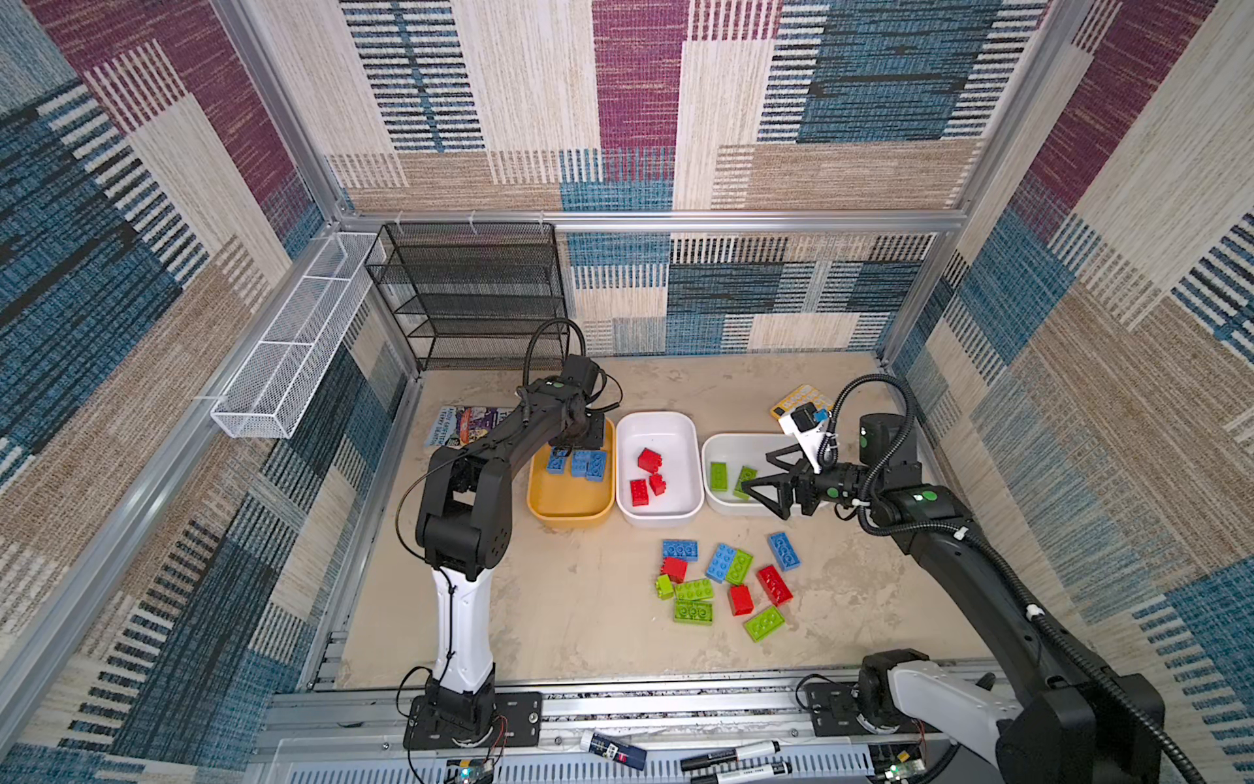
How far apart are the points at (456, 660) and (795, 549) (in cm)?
60.7
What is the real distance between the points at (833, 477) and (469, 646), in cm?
52.1
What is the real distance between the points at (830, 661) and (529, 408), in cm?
62.5
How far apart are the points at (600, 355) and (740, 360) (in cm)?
35.5
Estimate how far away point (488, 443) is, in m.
0.595
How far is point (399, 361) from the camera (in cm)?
121.2
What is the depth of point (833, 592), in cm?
86.9
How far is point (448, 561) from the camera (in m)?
0.579
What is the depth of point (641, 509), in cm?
97.4
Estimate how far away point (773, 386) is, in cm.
120.3
